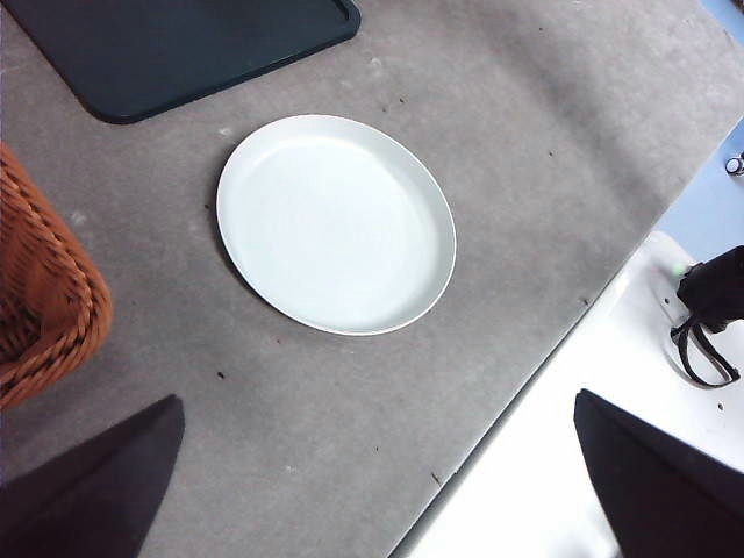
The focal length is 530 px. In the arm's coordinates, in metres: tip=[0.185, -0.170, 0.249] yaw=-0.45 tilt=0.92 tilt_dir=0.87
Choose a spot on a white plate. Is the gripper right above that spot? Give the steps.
White plate: at (337, 227)
Where the gripper would land: (262, 515)
Offset right in the image ≈ 0.034 m
Offset up in the image ≈ 0.204 m
Image right, in the arm's axes = (cos(yaw), sin(yaw)) = (cos(-0.45), sin(-0.45)) = (0.900, -0.435)
Image up, in the arm's axes = (-sin(yaw), cos(yaw)) = (0.435, 0.900)
Move = offset right · image right + offset up · image up = 0.034 · (0.900, -0.435) + 0.204 · (0.435, 0.900) = (0.119, 0.169) m
Target = tip + move = (0.185, -0.170) + (0.119, 0.169) = (0.304, -0.001) m
Distance to move = √(0.119² + 0.169²) = 0.207 m
Lined up (within 0.02 m)? 0.207 ≥ 0.02, so no
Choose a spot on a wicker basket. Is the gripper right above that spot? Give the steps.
Wicker basket: at (55, 299)
Where the gripper would land: (262, 515)
Offset right in the image ≈ -0.125 m
Offset up in the image ≈ 0.095 m
Image right, in the arm's axes = (cos(yaw), sin(yaw)) = (cos(-0.45), sin(-0.45)) = (0.900, -0.435)
Image up, in the arm's axes = (-sin(yaw), cos(yaw)) = (0.435, 0.900)
Move = offset right · image right + offset up · image up = -0.125 · (0.900, -0.435) + 0.095 · (0.435, 0.900) = (-0.071, 0.140) m
Target = tip + move = (0.185, -0.170) + (-0.071, 0.140) = (0.114, -0.030) m
Distance to move = √((-0.071)² + 0.140²) = 0.157 m
Lined up (within 0.02 m)? 0.157 ≥ 0.02, so no
